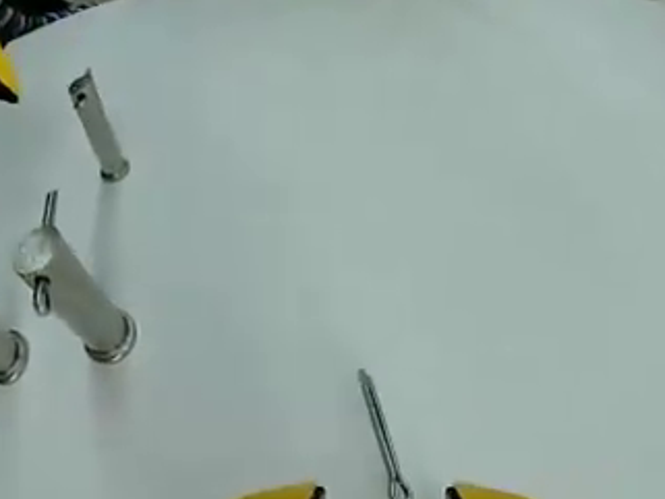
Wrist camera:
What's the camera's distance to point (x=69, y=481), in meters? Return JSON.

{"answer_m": 0.130}

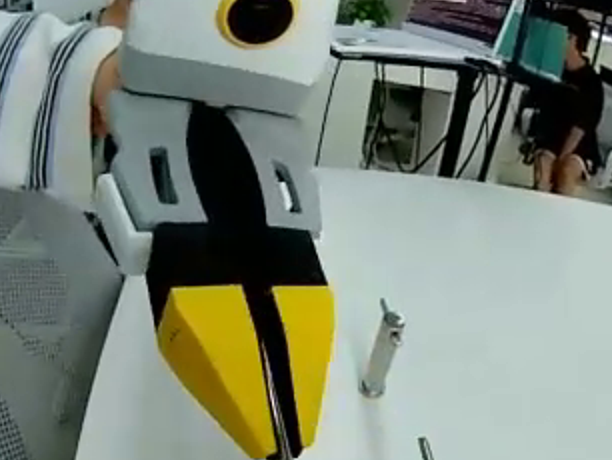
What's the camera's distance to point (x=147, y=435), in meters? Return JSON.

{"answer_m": 0.213}

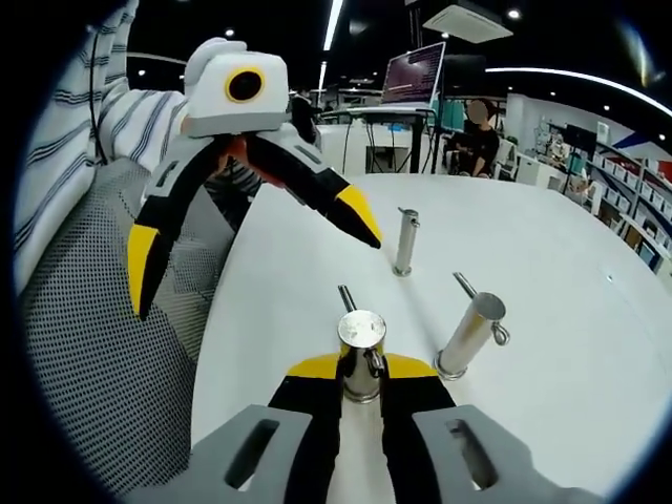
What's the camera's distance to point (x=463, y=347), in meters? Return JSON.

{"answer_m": 0.104}

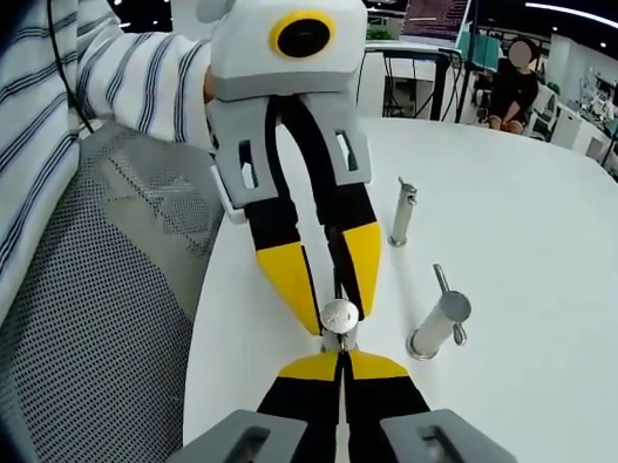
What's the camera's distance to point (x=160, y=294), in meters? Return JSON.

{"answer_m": 0.194}

